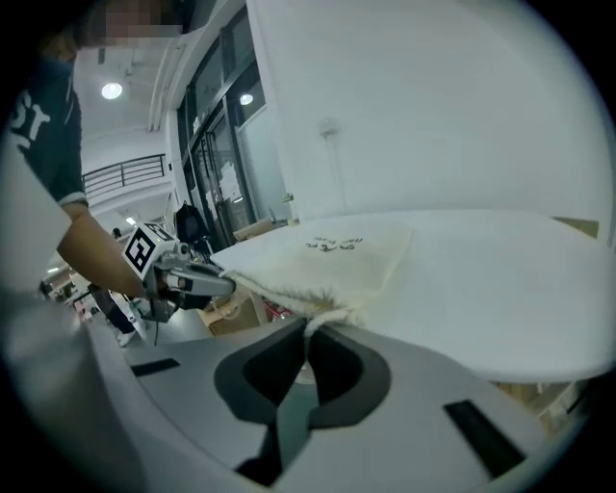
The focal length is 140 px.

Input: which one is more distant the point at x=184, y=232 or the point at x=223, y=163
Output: The point at x=184, y=232.
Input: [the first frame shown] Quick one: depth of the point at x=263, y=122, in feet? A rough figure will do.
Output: ~4 ft.
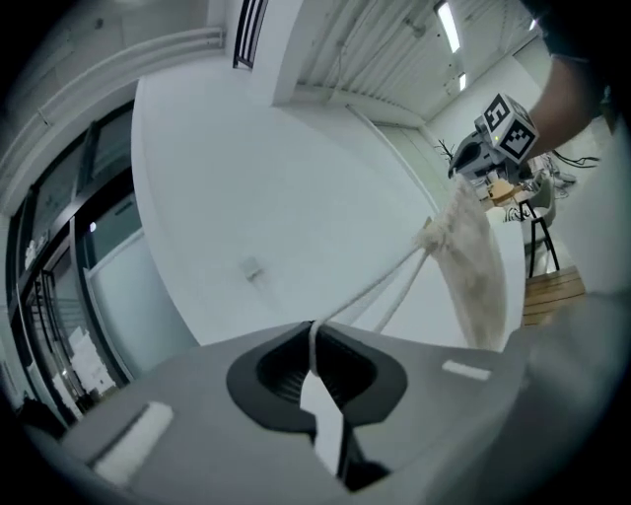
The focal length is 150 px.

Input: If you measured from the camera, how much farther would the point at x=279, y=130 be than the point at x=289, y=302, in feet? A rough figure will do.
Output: ~1 ft.
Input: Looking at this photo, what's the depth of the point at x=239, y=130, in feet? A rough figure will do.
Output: ~3 ft.
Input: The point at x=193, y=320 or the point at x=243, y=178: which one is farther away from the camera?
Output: The point at x=243, y=178.
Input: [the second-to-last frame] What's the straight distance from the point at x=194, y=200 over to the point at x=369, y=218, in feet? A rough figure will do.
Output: ~15 ft.
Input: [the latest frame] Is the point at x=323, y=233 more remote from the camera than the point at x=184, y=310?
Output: Yes.
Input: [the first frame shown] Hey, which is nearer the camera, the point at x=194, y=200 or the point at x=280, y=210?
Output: The point at x=280, y=210.
